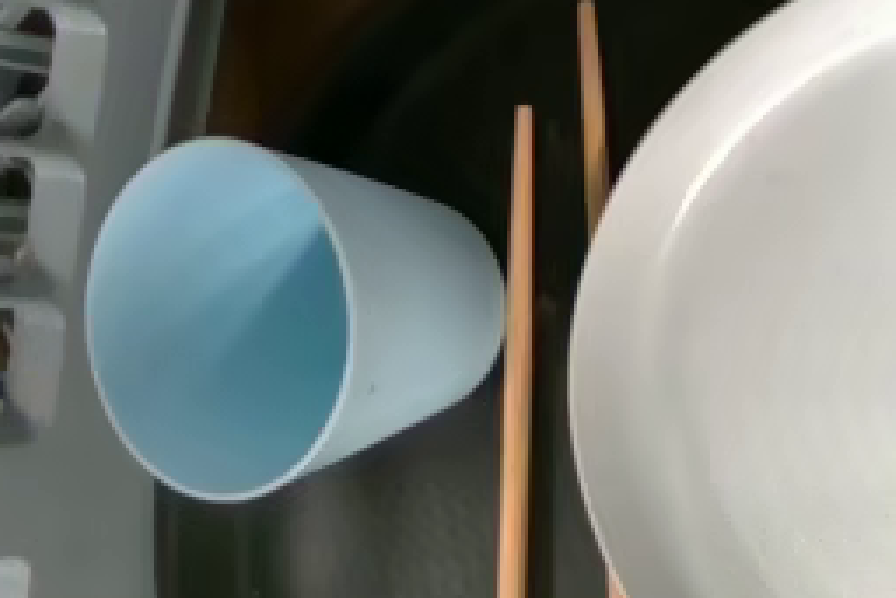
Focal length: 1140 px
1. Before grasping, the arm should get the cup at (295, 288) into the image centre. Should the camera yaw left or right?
Left
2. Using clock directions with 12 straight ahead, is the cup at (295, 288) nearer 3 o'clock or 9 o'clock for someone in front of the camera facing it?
3 o'clock
